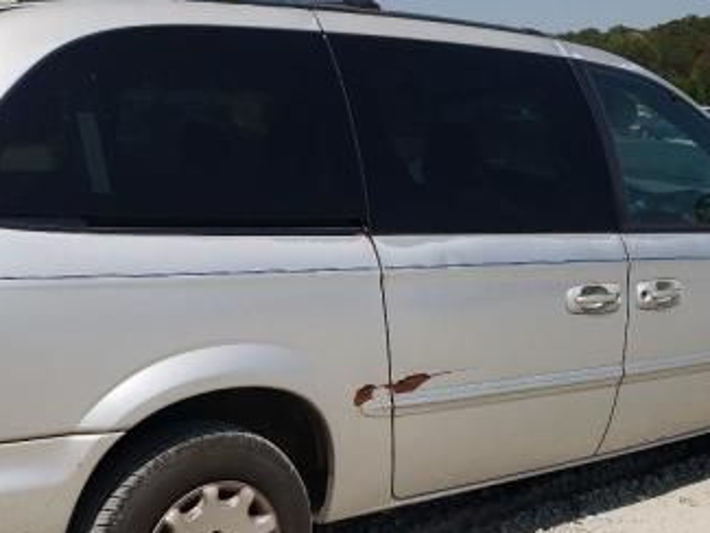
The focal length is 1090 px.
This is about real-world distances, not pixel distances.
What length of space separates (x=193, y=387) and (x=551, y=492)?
2310 millimetres

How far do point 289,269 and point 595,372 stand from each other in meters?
1.40

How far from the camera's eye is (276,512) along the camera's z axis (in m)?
3.10

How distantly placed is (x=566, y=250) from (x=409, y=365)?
80 centimetres

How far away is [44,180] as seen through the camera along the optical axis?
2.70 metres

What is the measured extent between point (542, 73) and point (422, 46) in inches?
22.7

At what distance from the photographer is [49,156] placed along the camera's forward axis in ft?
8.97

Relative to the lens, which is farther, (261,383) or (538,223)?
(538,223)

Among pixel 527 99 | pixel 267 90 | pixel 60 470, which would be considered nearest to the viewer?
pixel 60 470

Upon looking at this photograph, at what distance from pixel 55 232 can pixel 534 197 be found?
5.78 feet

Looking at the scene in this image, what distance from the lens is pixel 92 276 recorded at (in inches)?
105

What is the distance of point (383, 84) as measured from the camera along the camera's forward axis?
137 inches

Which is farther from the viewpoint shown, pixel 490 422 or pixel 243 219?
pixel 490 422

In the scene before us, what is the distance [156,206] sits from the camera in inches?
113

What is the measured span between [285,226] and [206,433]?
0.63m

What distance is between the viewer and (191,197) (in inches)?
116

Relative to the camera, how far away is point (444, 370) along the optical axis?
3.43 m

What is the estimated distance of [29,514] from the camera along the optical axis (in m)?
2.66

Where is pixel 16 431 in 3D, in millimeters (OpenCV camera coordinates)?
(-824, 401, 2594)

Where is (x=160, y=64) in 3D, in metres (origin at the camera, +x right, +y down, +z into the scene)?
(-0.54, -0.56, 3.03)

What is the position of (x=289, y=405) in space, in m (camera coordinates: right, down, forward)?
(-0.19, 0.41, 3.20)

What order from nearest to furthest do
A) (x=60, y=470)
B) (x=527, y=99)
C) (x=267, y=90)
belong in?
(x=60, y=470), (x=267, y=90), (x=527, y=99)
